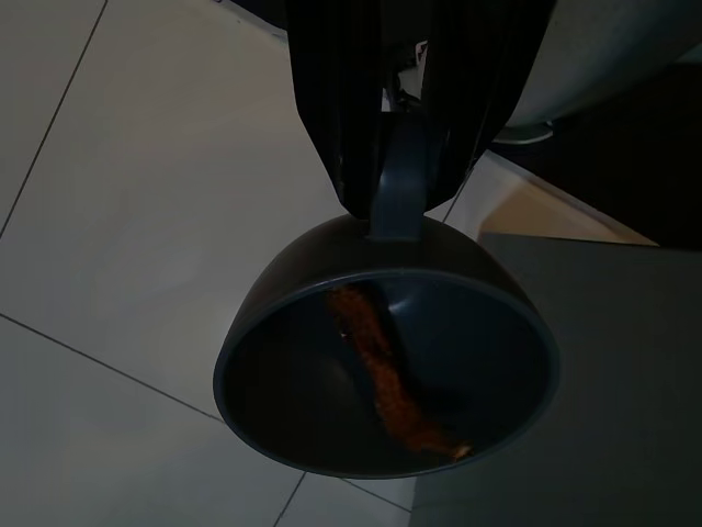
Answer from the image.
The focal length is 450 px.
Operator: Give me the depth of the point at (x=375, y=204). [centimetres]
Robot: 8.2 centimetres
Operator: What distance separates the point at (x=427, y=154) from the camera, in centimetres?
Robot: 7.9 centimetres
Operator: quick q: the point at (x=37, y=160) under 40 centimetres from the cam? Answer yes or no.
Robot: No
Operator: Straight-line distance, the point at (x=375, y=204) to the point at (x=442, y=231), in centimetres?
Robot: 2.2 centimetres
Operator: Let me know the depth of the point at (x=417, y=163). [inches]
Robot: 3.1 inches
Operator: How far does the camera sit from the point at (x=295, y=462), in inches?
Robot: 5.6 inches
